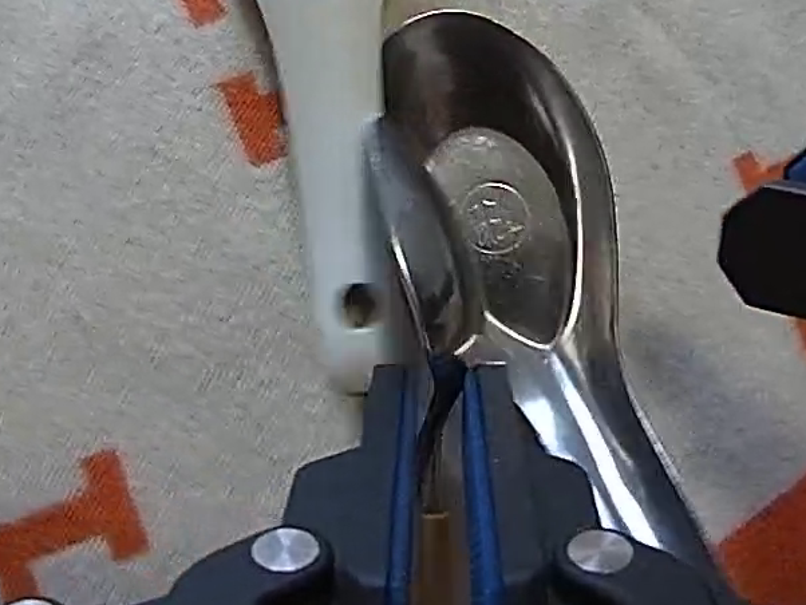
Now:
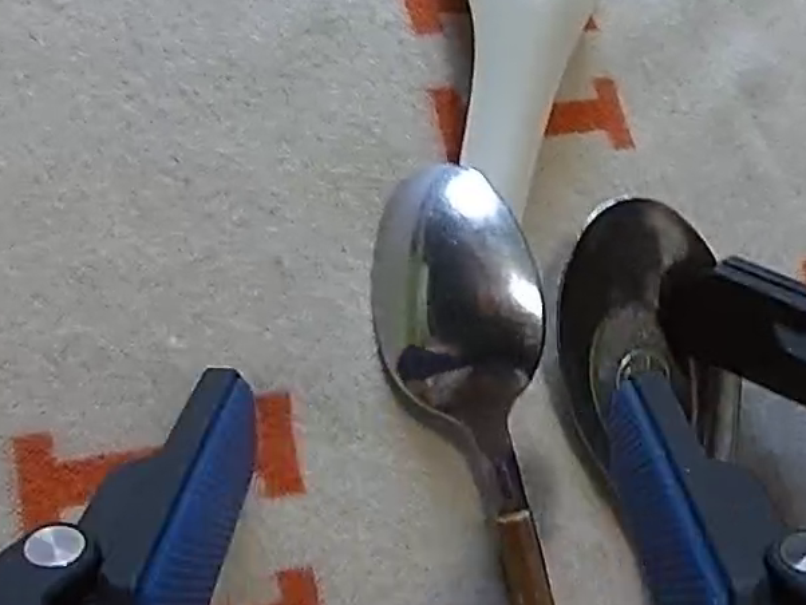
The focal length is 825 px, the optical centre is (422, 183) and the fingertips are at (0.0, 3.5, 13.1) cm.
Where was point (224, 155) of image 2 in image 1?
[6, 219]
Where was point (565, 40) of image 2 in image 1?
out of view
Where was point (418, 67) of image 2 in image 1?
[200, 63]
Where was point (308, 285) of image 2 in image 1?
[113, 334]
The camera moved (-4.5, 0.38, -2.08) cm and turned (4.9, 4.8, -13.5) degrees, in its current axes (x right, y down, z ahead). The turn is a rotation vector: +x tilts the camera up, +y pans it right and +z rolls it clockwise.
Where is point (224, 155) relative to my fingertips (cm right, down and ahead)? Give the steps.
In image 1: (6, 219)
Lens distortion: too large to triangulate
Depth ≈ 13.8 cm
Right of the camera = (x − centre x) × depth / focal length = (224 − 422) × 13.8 / 825 = -3.3 cm
Down from the camera = (y − centre y) × depth / focal length = (155 − 183) × 13.8 / 825 = -0.5 cm
Offset = (right, down, depth) − fingertips = (-3.3, -0.5, 13.8) − (0.0, 3.5, 13.1) = (-3.3, -4.0, 0.7) cm
Between the fingers? no
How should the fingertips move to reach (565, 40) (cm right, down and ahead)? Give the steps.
In image 1: out of view, so can't triangulate
Depth ≈ 15.6 cm
Right of the camera = (x − centre x) × depth / focal length = (565 − 422) × 15.6 / 825 = 2.7 cm
Down from the camera = (y − centre y) × depth / focal length = (40 − 183) × 15.6 / 825 = -2.7 cm
Offset = (right, down, depth) − fingertips = (2.7, -2.7, 15.6) − (0.0, 3.5, 13.1) = (2.7, -6.2, 2.5) cm
Between the fingers? no
